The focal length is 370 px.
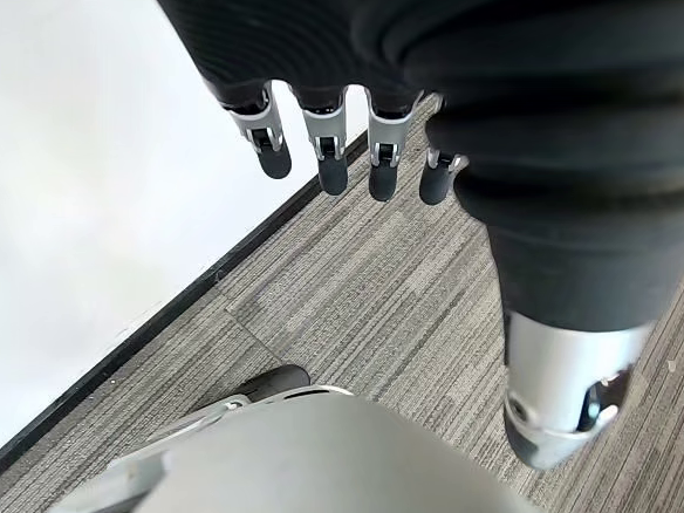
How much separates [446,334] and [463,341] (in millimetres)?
36

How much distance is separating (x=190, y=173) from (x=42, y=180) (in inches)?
5.65

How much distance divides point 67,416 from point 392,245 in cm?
56.9

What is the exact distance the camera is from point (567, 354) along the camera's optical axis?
69mm

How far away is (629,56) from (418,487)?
0.398ft

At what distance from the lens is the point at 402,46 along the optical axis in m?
0.059

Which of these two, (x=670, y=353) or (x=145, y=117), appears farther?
(x=670, y=353)

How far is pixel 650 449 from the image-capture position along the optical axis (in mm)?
721

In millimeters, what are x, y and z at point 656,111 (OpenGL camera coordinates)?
(38, 17, -44)

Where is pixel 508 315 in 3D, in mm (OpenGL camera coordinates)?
(35, -12, -75)

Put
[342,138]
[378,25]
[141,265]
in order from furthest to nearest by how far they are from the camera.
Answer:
[141,265]
[342,138]
[378,25]

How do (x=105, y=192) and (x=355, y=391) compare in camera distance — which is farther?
(x=355, y=391)

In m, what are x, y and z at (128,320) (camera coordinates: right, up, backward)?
(-0.297, -0.090, -0.521)

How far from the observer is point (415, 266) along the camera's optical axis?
27.34 inches

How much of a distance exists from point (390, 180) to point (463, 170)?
0.118 metres

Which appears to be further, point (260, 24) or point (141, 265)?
point (141, 265)

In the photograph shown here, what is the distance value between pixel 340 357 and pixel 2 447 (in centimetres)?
46.8

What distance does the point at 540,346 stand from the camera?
0.234ft

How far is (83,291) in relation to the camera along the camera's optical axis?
433 millimetres

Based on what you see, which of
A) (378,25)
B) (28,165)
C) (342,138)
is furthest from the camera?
(28,165)

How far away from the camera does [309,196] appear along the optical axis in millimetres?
680

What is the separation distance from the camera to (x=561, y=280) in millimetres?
61

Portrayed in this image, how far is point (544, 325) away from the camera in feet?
0.226
